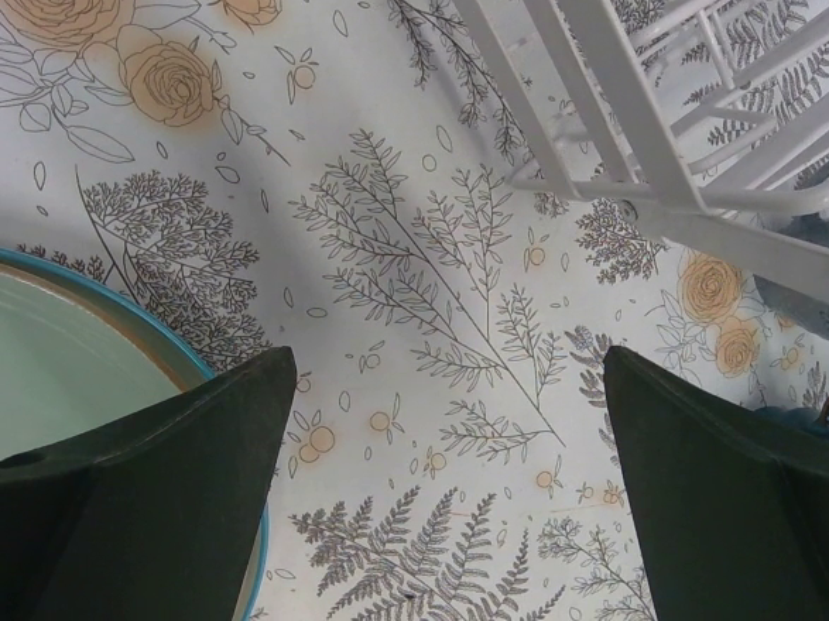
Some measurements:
How long is a straight line from the fingertips to the plate at <105, 306>? No need to be exact. -> roughly 11 centimeters
